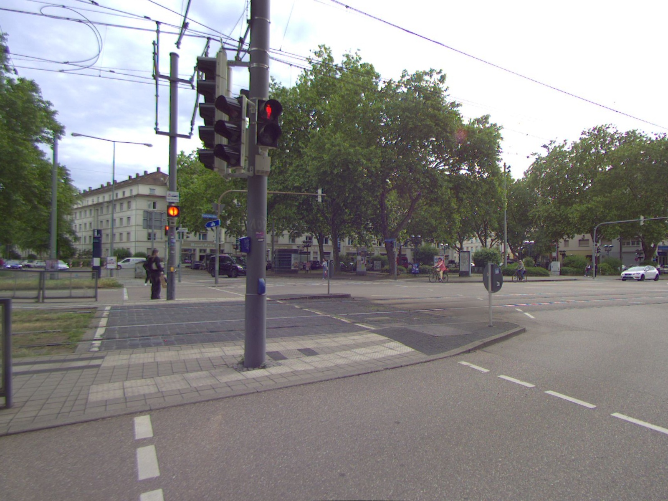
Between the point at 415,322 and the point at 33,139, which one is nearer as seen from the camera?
the point at 415,322

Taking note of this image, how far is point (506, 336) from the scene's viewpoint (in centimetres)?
748

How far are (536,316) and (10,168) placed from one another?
108ft

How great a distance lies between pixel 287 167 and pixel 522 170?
4771 centimetres

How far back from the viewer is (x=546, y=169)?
6720 cm

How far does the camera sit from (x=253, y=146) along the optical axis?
5.04 m

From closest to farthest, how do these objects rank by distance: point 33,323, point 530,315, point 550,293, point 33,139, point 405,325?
point 405,325, point 33,323, point 530,315, point 550,293, point 33,139

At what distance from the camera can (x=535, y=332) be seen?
7.96 metres

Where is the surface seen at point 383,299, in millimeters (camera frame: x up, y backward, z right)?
(-1638, -14057, 1713)

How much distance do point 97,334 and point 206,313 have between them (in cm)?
316

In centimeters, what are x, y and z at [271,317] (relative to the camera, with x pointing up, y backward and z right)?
(-154, -995, -148)

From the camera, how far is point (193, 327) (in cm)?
849

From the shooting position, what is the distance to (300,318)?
9.78 m

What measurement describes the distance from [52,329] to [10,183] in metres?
26.9

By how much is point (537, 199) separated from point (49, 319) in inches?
2852

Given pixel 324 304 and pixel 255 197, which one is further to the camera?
pixel 324 304

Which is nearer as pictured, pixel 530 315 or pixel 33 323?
pixel 33 323

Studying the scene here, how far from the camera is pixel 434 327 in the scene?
25.5ft

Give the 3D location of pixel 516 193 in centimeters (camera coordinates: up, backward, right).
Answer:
(1015, -7348, 3362)

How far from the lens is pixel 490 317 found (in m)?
9.72

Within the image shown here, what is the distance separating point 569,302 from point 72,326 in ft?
45.1

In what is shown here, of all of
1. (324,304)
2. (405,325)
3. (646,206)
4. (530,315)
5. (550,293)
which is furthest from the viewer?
(646,206)

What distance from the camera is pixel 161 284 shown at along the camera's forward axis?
14328 millimetres
